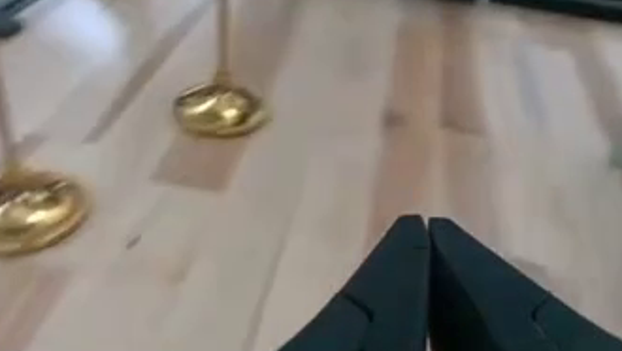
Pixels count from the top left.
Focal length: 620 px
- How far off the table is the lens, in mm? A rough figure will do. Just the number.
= 244
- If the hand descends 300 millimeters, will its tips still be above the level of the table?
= nope
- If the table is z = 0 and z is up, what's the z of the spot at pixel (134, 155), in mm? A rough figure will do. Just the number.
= 0
